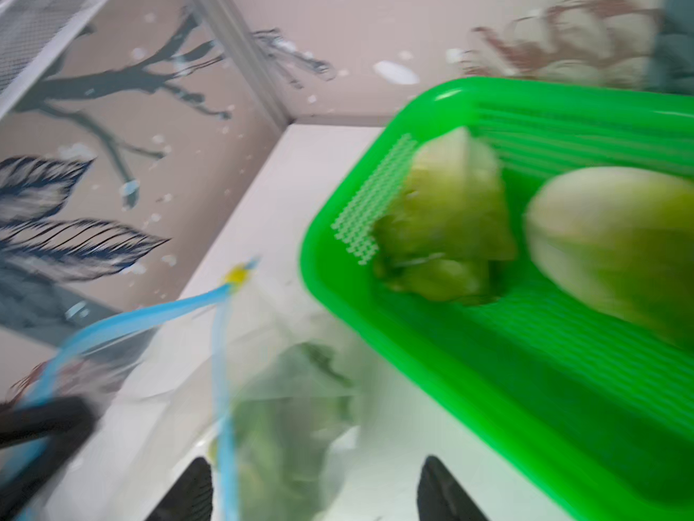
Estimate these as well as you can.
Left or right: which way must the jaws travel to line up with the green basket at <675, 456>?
right
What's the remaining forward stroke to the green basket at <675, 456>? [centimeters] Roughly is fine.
11 centimeters
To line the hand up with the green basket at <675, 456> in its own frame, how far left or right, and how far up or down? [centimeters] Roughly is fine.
right: 25 centimeters; down: 13 centimeters
